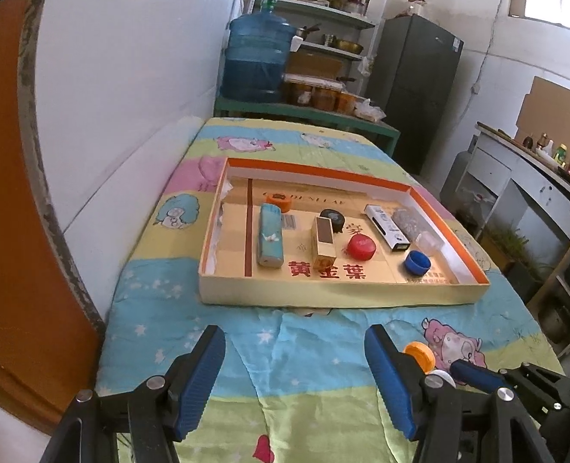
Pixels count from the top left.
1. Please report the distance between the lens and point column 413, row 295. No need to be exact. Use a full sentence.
From the viewpoint of this photo, point column 413, row 295 is 21 centimeters away.
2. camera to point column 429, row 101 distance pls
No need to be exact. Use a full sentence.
From the lens, point column 429, row 101 is about 179 centimeters away.
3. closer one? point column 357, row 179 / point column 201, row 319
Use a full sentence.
For point column 357, row 179 versus point column 201, row 319, closer to the camera is point column 201, row 319.
